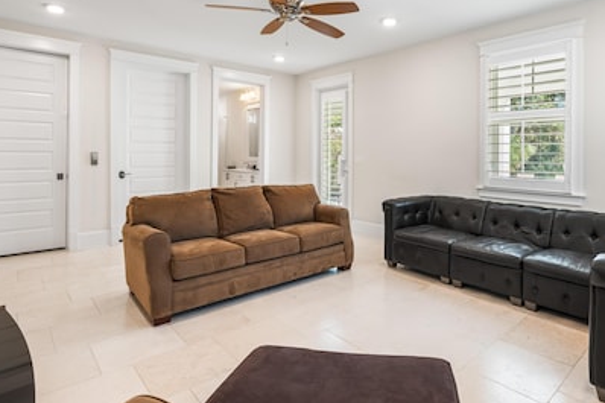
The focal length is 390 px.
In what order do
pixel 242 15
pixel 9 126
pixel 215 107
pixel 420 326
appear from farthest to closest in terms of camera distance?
pixel 215 107
pixel 9 126
pixel 242 15
pixel 420 326

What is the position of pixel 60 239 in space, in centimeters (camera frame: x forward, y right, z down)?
(535, -283, 41)

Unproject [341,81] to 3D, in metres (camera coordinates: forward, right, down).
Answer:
(5.82, 0.65, -1.87)

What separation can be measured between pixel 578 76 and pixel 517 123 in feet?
2.33

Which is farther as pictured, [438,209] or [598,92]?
[438,209]

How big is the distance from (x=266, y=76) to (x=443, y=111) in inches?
125

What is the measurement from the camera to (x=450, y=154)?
4345mm

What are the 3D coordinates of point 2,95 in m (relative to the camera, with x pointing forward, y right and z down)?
(4.85, -3.23, -1.22)

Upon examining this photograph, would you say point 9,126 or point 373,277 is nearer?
point 373,277

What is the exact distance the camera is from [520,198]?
3.66 metres

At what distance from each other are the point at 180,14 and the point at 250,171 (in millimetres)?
3375

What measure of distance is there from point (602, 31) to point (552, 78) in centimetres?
56

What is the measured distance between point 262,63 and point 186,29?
163cm

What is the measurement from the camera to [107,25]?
4.58 metres

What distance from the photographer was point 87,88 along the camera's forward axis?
5.18 meters

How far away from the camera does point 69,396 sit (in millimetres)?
2268

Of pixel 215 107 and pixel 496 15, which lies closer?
pixel 496 15

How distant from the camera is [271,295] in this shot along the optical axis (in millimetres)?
3507

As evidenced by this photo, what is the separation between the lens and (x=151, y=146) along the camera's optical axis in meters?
5.76

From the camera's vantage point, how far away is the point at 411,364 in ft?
4.98

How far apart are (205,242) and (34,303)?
138 centimetres

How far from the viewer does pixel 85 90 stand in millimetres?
5170

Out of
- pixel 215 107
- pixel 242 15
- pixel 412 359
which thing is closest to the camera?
pixel 412 359
